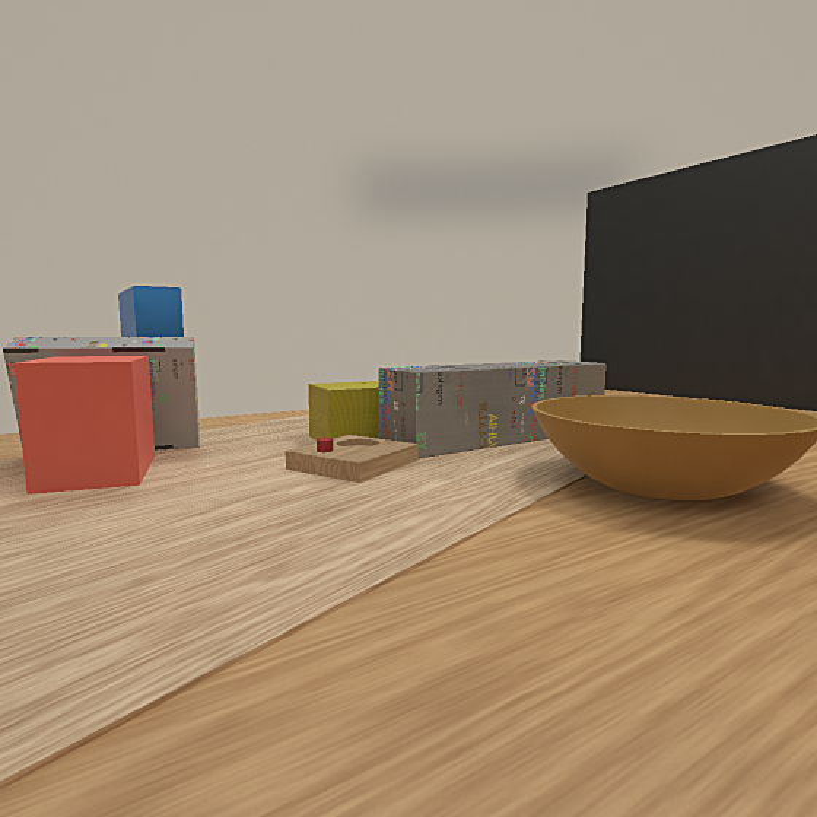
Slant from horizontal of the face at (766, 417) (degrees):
64
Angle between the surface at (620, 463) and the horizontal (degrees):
51
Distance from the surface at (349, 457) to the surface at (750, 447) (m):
0.21
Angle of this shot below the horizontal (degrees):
8
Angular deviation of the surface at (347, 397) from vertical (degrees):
0
